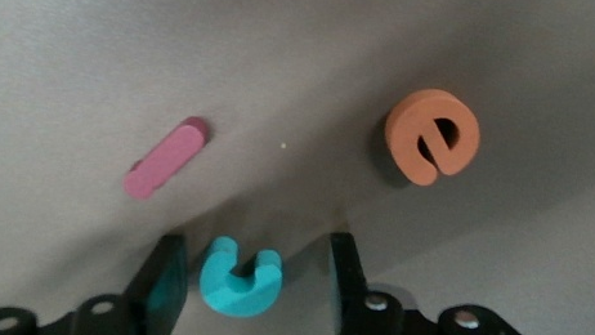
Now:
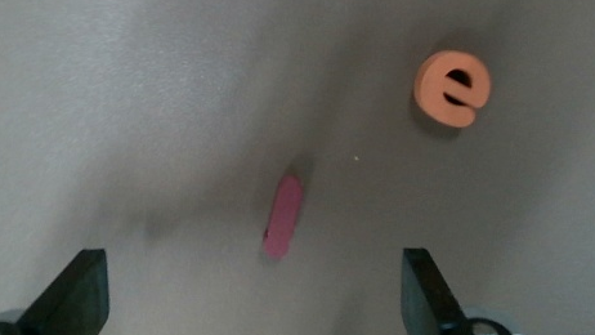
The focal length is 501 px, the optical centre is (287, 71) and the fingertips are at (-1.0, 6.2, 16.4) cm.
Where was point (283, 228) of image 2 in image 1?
[159, 171]
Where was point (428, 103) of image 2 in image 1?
[396, 137]
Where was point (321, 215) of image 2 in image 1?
[209, 181]
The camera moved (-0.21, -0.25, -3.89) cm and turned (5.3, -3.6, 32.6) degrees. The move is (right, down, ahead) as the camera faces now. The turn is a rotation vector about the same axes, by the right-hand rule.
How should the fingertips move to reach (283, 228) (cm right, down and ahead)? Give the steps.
In image 1: (159, 171)
Lens distortion: small
Without the rotation = (159, 171) rotated by (-5.3, 3.6, -32.6) degrees = (275, 263)
Disparity in y = 263 - 228 = 35 px
Pixels from centre = 263 - 71 = 192 px
Depth = (focal length × move down - pixels from centre × move ahead) / disparity = (501 × (-0.25) - 192 × (-3.89)) / 35 = (-125.25 - (-746.88)) / 35 = 621.63 / 35 = 17.8 cm
Right of the camera = (x - centre x) × depth / focal length = (283 - 287) × 17.8 / 501 = -0.1 cm
Down from the camera = (y - centre y) × depth / focal length = (228 - 71) × 17.8 / 501 = 5.6 cm
Offset = (right, down, depth) - fingertips = (-0.1, 5.6, 17.8) - (-1.0, 6.2, 16.4) = (0.9, -0.6, 1.4) cm
Between the fingers? maybe
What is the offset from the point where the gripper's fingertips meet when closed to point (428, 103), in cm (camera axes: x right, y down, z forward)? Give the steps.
In image 1: (396, 137)
Lens distortion: small
Without the rotation = (396, 137) rotated by (-5.3, 3.6, -32.6) degrees = (461, 103)
Disparity in x = 461 - 428 = 33 px
Pixels from centre = 461 - 287 = 174 px
Depth = (focal length × move right - pixels from centre × move ahead) / disparity = (501 × (-0.21) - 174 × (-3.89)) / 33 = (-105.21 - (-676.86)) / 33 = 571.65 / 33 = 17.3 cm
Right of the camera = (x - centre x) × depth / focal length = (428 - 287) × 17.3 / 501 = 4.9 cm
Down from the camera = (y - centre y) × depth / focal length = (103 - 71) × 17.3 / 501 = 1.1 cm
Offset = (right, down, depth) - fingertips = (4.9, 1.1, 17.3) - (-1.0, 6.2, 16.4) = (5.9, -5.1, 0.9) cm
Between the fingers? no
